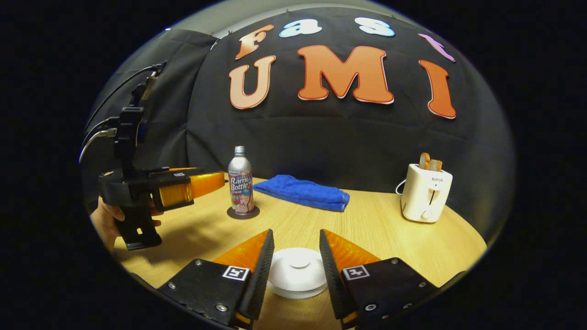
**Question:** So how far is the surface at column 360, row 177 from the folded blue towel @ column 302, row 192? Reply in plain English.
**Answer:** 25.3 centimetres

**Question:** How far does the camera sit from the folded blue towel @ column 302, row 192? Reply in plain English.
**Answer:** Roughly 50.6 centimetres from the viewpoint.

**Question:** Work out how far the light wooden table @ column 394, row 238 is from the camera's viewpoint. Reply in plain English.
**Answer:** 24.8 centimetres from the camera.

**Question:** In this picture, how far from the camera is the surface at column 189, row 212? Reply in plain English.
**Answer:** Looks like 35.1 centimetres.

**Question:** Give the depth of the surface at column 407, row 146 relative to the camera. Reply in plain English.
**Answer:** I'd estimate 43.3 centimetres.

**Question:** Depth of the surface at column 360, row 177 minus depth of the surface at column 330, row 207? Reply in plain English.
**Answer:** About 13.8 centimetres.

**Question:** Estimate the distance between the camera and the surface at column 336, row 194. Reply in plain English.
**Answer:** It's roughly 48.1 centimetres from the lens.

**Question:** Depth estimate for the surface at column 366, row 238, please. Reply in plain English.
**Answer:** The surface at column 366, row 238 sits about 27.4 centimetres away.

